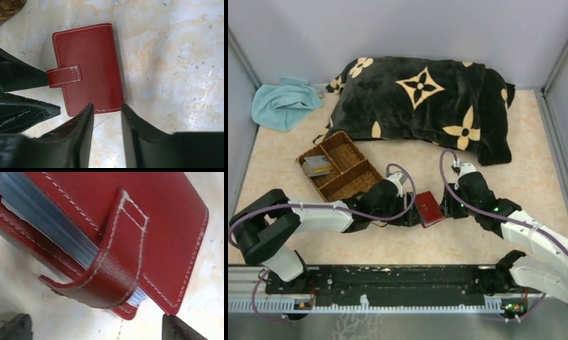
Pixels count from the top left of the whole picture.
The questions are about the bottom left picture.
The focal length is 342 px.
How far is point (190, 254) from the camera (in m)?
0.166
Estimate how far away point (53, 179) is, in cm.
11.1
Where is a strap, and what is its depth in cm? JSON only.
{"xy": [114, 259], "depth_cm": 12.3}
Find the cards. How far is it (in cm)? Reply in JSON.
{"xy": [43, 220], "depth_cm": 13.1}
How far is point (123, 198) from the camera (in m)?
0.132
